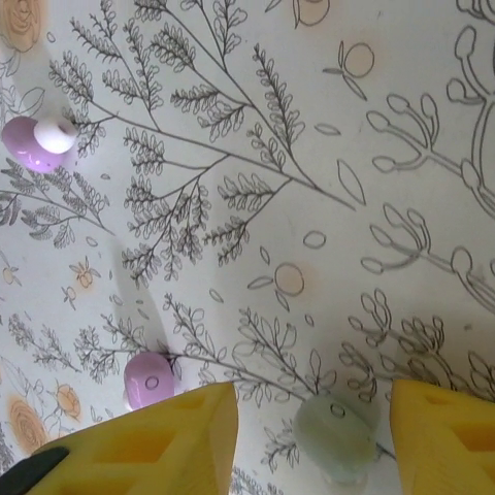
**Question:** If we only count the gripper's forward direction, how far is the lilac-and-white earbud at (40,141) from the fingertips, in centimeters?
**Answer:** 6.5 cm

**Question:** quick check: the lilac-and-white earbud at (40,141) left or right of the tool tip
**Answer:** Left

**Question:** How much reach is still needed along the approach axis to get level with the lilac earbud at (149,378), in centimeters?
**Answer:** 3.0 cm

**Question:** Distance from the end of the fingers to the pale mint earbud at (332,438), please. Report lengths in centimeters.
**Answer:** 1.3 cm

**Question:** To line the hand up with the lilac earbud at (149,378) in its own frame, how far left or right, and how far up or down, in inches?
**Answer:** Left 2.1 in, down 0.8 in

